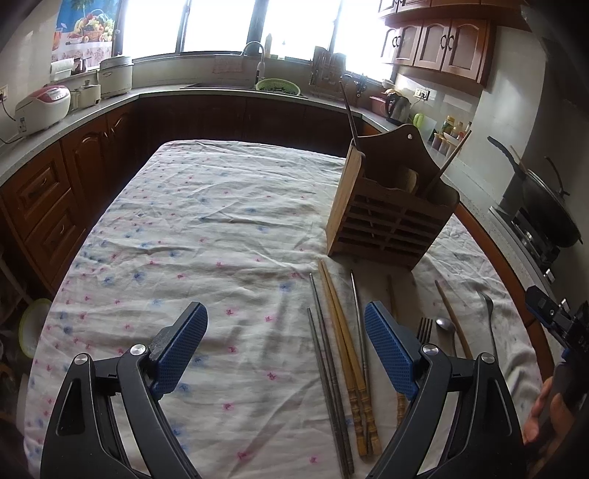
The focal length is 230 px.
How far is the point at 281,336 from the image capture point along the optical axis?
0.659 feet

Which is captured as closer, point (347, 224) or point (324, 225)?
point (347, 224)

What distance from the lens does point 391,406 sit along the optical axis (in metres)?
0.16

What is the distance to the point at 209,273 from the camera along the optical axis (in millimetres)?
238

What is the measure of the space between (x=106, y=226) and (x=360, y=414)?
1.254ft

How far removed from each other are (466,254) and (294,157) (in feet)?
1.46

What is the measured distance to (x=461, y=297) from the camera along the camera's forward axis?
0.27 m

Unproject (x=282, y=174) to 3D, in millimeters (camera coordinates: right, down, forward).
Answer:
(-2, -134, 436)

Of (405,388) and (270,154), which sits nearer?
(405,388)

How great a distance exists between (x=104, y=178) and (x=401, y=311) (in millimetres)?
1335

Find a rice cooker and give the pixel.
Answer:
(42, 107)

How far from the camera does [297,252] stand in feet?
0.94

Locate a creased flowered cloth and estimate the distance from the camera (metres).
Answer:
(206,221), 0.298 metres

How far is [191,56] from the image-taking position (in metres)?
1.25

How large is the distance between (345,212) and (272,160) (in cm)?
28.2

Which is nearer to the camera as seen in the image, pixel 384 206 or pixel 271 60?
pixel 384 206

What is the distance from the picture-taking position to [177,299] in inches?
8.13

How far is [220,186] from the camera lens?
368 mm

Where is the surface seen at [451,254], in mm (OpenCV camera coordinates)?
(326, 24, 353)
